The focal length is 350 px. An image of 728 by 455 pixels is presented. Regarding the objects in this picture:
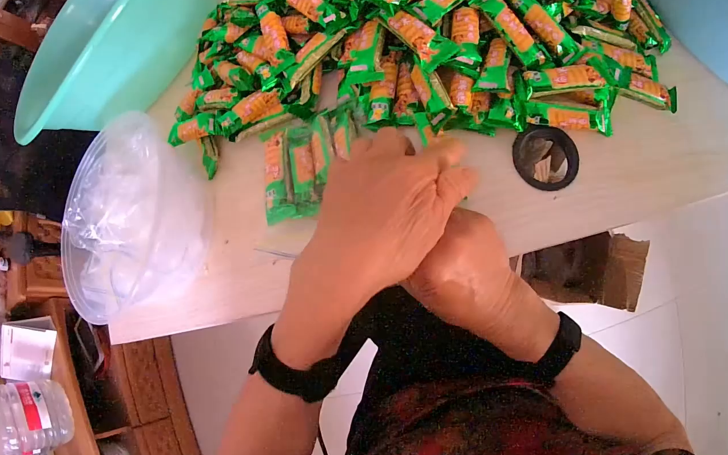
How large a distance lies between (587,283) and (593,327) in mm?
214

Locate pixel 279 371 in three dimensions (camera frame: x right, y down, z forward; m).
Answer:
(-0.053, 0.090, 0.204)

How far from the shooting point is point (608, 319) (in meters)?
0.715

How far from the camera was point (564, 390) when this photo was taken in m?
0.227

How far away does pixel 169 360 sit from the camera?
3.885 ft

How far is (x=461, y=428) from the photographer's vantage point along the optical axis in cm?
28.1

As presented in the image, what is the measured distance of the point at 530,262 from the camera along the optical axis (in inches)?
29.62

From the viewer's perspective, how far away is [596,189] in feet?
0.831

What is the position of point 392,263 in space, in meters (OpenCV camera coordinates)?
(0.016, 0.020, 0.194)

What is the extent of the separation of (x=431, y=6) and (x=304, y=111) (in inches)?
6.30

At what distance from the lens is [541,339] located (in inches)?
9.16

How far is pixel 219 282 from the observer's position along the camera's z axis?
1.168 ft

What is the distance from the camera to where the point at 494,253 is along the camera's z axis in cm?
24.6

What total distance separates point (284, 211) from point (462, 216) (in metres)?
0.150

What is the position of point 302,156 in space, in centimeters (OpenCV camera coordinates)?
(-5.7, -6.7, 32.0)
